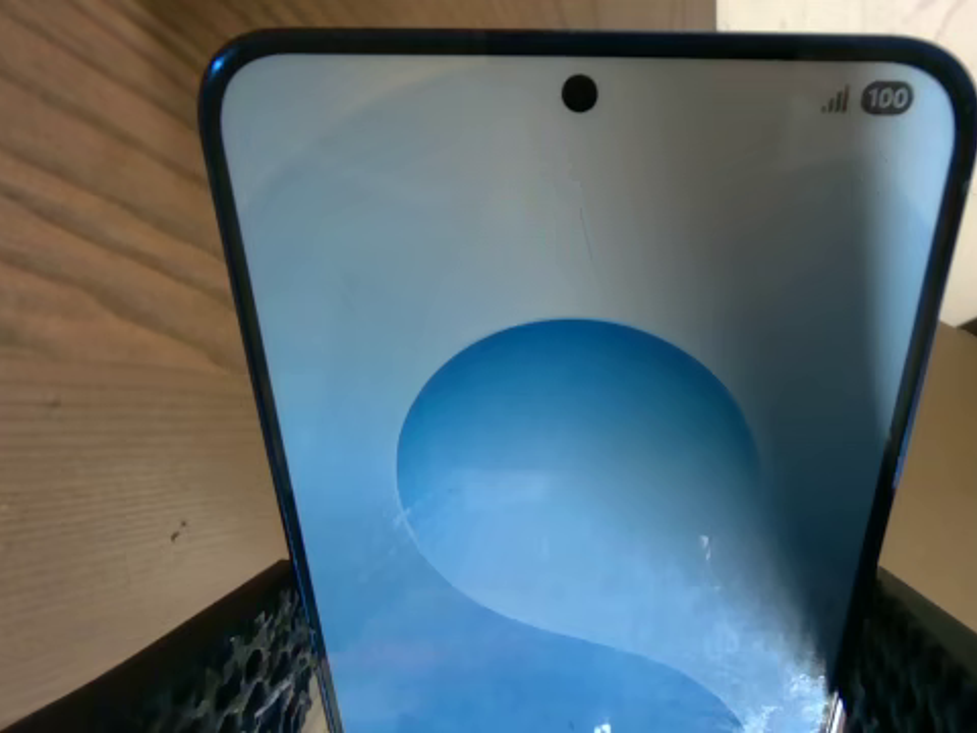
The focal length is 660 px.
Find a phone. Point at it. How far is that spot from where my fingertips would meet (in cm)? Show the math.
Where the fingertips would meet: at (580, 601), depth ≈ 9.5 cm
Phone: at (589, 237), depth ≈ 7.3 cm
Forward = object depth − fingertip depth = 7.3 − 9.5 = -2.2 cm
Right of the fingertips ≈ 0.1 cm
Down from the fingertips ≈ -4.8 cm
Straight-line distance = √(forward² + right² + down²) = √((-2.2)² + 0.1² + (-4.8)²) = 5.3 cm
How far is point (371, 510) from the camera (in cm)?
8.6
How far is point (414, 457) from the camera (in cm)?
8.3
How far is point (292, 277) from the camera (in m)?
0.075
